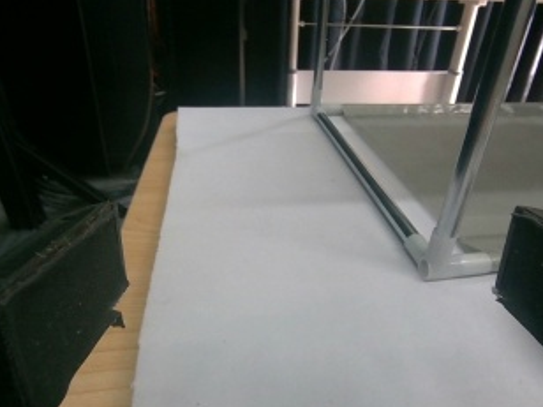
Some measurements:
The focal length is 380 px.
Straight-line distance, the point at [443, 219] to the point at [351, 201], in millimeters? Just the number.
84
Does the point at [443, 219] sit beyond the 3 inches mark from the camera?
yep
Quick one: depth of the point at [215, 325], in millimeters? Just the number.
167
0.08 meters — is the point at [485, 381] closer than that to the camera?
nope
